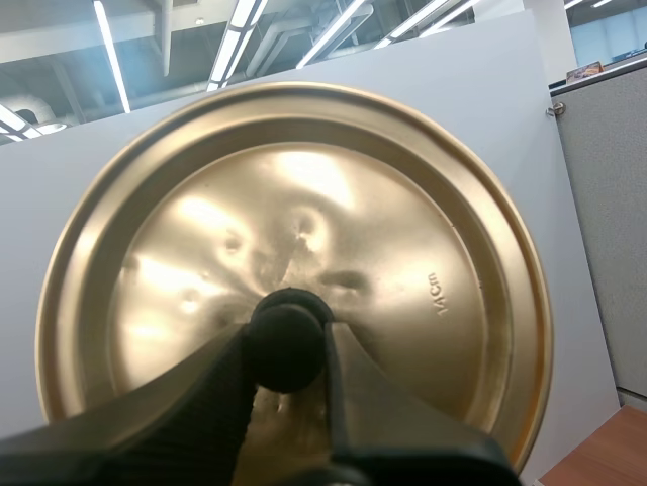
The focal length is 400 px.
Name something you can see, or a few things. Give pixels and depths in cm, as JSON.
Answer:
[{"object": "black knob", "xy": [284, 339], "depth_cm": 11.7}]

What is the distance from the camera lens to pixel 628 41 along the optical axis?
3984mm

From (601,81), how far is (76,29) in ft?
13.830

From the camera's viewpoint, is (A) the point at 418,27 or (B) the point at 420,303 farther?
(A) the point at 418,27

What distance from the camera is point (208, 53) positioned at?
398.5cm

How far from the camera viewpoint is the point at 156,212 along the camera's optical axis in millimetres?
152

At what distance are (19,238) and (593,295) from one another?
883mm

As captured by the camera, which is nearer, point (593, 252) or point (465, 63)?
point (465, 63)

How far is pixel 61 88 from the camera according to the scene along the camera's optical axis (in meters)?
3.600

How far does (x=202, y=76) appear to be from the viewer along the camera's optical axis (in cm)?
400.9

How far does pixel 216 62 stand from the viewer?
383.2 centimetres

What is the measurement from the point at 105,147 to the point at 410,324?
387mm

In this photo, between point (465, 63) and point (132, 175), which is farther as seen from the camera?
point (465, 63)

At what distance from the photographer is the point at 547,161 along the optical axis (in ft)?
2.170

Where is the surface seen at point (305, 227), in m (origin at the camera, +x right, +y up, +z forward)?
(-0.009, 0.006, 0.150)

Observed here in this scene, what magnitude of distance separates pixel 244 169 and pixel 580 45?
201.71 inches

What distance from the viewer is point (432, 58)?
559mm

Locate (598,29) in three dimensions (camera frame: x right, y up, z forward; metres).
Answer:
(2.763, 2.188, 4.015)
